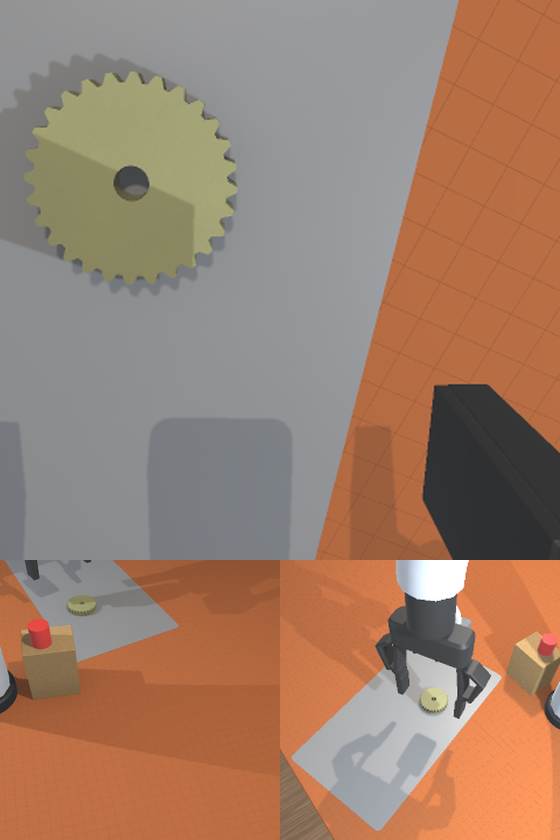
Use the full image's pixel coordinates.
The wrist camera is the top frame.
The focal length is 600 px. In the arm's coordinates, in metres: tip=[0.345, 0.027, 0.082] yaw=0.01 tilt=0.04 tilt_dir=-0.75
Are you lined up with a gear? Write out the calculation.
Gear: pixel (98, 195)
Where the gripper would land: (186, 316)
Offset right in the picture ≈ -0.022 m
Offset up in the picture ≈ 0.036 m
Picture right, in the arm's axes = (cos(yaw), sin(yaw)) = (cos(0.01), sin(0.01)) = (1.000, 0.010)
Picture up, in the arm's axes = (-sin(yaw), cos(yaw)) = (-0.010, 1.000)
Move = offset right * picture right + offset up * picture up = -0.022 * (1.000, 0.010) + 0.036 * (-0.010, 1.000) = (-0.022, 0.036) m
New position = tip + move = (0.345, 0.027) + (-0.022, 0.036) = (0.323, 0.063) m
Distance to move = sqrt((-0.022)^2 + 0.036^2) = 0.042 m
Lined up (within 0.02 m)? 0.042 >= 0.02, so no
